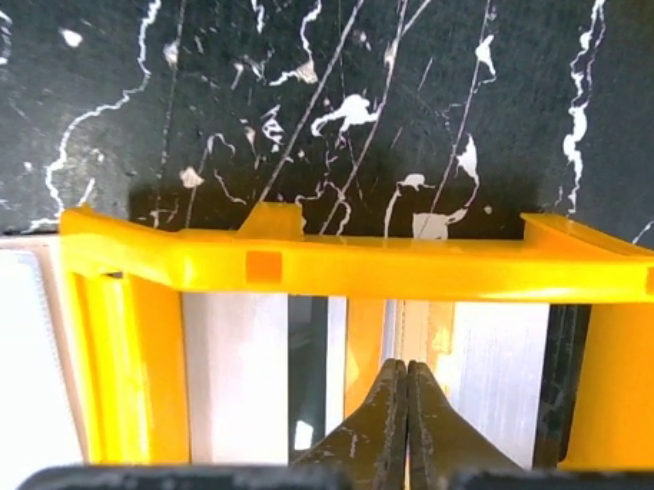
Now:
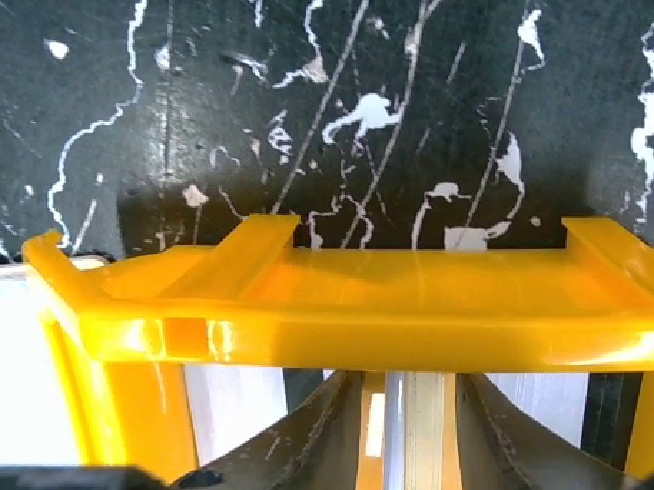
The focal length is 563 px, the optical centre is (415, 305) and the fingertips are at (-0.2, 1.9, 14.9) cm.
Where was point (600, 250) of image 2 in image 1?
[550, 226]
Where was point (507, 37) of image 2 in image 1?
[467, 56]
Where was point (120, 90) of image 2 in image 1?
[128, 79]
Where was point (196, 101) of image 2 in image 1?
[199, 92]
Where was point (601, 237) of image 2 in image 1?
[548, 218]
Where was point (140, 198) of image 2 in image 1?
[139, 178]
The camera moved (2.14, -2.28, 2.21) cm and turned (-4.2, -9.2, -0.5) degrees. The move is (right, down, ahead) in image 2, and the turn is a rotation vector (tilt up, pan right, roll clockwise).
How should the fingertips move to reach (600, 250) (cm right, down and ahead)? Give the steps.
In image 1: (550, 226)
Lens distortion: small
Corrected for the turn = (550, 226) rotated by (4.2, 9.2, 0.5) degrees = (654, 179)
Shift in y = 179 - 250 = -71 px
Pixels from centre = 179 - 305 = -126 px
Depth = (focal length · move down - pixels from centre · move ahead) / shift = (563 · (-2.28) - (-126) · 2.21) / (-71) = (-1283.64 - (-278.46)) / (-71) = -1005.18 / (-71) = 14.2 cm
Right of the camera = (x - centre x) · depth / focal length = (600 - 415) · 14.2 / 563 = 4.7 cm
Down from the camera = (y - centre y) · depth / focal length = (250 - 305) · 14.2 / 563 = -1.4 cm
Offset = (right, down, depth) - fingertips = (4.7, -1.4, 14.2) - (-0.2, 1.9, 14.9) = (4.9, -3.3, -0.7) cm
Would the fingertips close on that exact spot? no
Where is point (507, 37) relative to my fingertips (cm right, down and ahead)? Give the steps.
In image 1: (467, 56)
Lens distortion: small
Corrected for the turn = (467, 56) rotated by (4.2, 9.2, 0.5) degrees = (567, -3)
Shift in x = 567 - 507 = 60 px
Pixels from centre = 567 - 415 = 152 px
Depth = (focal length · move right - pixels from centre · move ahead) / shift = (563 · 2.14 - 152 · 2.21) / 60 = (1204.82 - 335.92) / 60 = 868.9 / 60 = 14.5 cm
Right of the camera = (x - centre x) · depth / focal length = (507 - 415) · 14.5 / 563 = 2.4 cm
Down from the camera = (y - centre y) · depth / focal length = (37 - 305) · 14.5 / 563 = -6.9 cm
Offset = (right, down, depth) - fingertips = (2.4, -6.9, 14.5) - (-0.2, 1.9, 14.9) = (2.6, -8.8, -0.4) cm
Would the fingertips close on that exact spot? no
